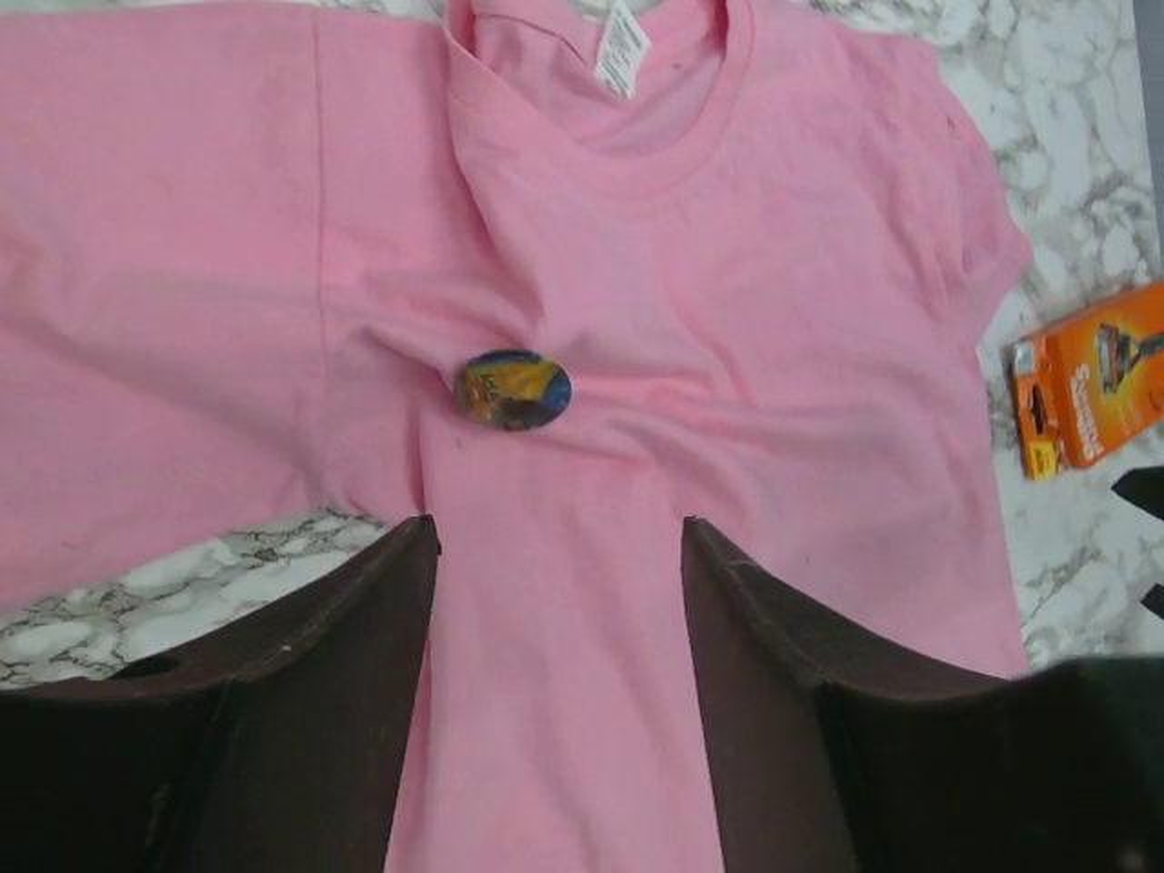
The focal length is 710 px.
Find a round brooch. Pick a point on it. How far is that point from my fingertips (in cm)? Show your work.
Where the fingertips would meet: at (556, 535), depth ~ 14.9 cm
Round brooch: at (511, 390), depth ~ 26.8 cm
Forward = object depth - fingertip depth = 26.8 - 14.9 = 11.9 cm
Right of the fingertips ~ -2.2 cm
Down from the fingertips ~ -3.9 cm
Straight-line distance = sqrt(forward**2 + right**2 + down**2) = sqrt(11.9**2 + (-2.2)**2 + (-3.9)**2) = 12.7 cm
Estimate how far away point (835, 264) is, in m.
0.402
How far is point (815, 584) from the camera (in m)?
0.387
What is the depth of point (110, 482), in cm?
23.5
